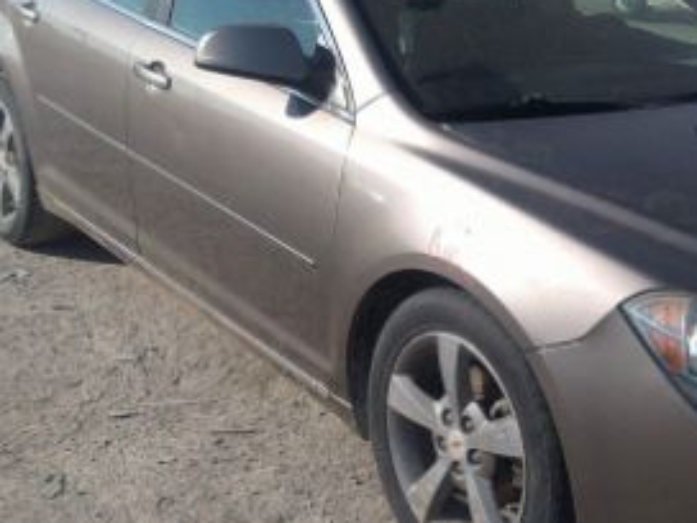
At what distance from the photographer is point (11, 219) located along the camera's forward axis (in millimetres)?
5465

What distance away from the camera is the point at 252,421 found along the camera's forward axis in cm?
393

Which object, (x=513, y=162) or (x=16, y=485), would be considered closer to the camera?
(x=513, y=162)

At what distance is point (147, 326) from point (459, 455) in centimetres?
200

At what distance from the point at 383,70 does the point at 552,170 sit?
596 millimetres

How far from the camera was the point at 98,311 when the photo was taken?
4.83 metres

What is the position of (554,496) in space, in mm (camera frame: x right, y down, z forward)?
(432, 492, 2649)

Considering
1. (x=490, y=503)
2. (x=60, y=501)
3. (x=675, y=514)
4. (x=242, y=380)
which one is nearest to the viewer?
(x=675, y=514)

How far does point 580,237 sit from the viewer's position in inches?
104

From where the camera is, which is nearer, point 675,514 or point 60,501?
point 675,514

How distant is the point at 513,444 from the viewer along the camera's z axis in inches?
108

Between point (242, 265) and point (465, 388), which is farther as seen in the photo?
point (242, 265)

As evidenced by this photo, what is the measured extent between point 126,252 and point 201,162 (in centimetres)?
77

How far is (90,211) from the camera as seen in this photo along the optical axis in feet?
15.4

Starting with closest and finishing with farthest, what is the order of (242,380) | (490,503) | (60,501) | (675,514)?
(675,514), (490,503), (60,501), (242,380)

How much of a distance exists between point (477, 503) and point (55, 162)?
2.60 metres

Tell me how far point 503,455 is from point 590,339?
416 millimetres

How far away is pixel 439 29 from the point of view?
137 inches

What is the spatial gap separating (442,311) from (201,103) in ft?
4.12

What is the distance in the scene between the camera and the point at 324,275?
3291 mm

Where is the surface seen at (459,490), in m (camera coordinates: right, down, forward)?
(0.27, 0.54, 3.03)

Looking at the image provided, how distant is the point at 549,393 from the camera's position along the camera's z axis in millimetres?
2590

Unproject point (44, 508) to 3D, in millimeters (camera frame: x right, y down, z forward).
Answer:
(-778, 641, 3468)
